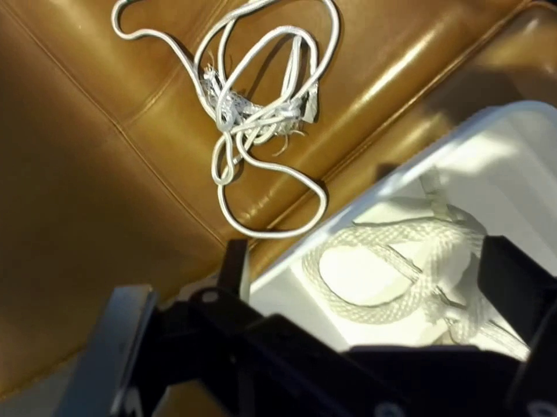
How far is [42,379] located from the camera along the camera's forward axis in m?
0.31

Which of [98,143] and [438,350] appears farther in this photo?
[98,143]

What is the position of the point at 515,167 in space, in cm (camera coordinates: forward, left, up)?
(38.6, -21.8, 3.8)

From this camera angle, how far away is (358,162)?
428 mm

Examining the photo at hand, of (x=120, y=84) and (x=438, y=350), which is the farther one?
(x=120, y=84)

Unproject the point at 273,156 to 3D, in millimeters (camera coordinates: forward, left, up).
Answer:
(461, 5, 56)

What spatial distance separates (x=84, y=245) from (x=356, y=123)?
0.28m

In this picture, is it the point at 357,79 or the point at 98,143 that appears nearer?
the point at 357,79

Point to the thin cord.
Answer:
(267,117)

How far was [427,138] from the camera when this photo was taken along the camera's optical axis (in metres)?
0.40

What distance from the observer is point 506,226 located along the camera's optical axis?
1.318 ft

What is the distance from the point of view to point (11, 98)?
0.46 m

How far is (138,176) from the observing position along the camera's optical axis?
1.632 feet

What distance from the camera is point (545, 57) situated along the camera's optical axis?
350 millimetres

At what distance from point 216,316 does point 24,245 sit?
0.34 m

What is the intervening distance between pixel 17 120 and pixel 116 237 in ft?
0.54

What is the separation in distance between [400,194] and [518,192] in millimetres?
107

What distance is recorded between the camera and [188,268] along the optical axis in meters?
0.45
